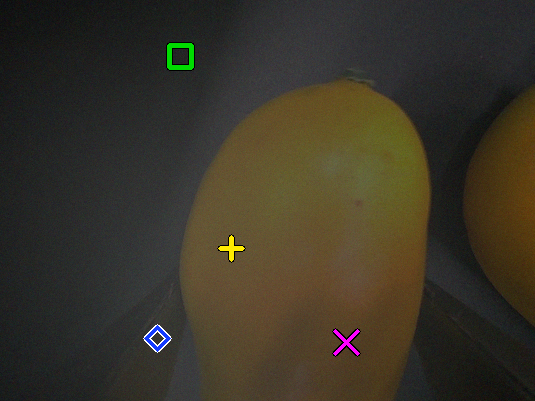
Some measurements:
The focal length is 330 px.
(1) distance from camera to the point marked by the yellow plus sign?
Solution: 7.0 cm.
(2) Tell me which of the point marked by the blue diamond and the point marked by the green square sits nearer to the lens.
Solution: The point marked by the blue diamond.
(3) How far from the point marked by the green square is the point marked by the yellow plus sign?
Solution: 7.9 cm.
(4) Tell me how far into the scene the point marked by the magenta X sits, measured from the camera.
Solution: 6.7 cm.
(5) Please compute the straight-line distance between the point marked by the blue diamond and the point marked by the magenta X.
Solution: 4.2 cm.
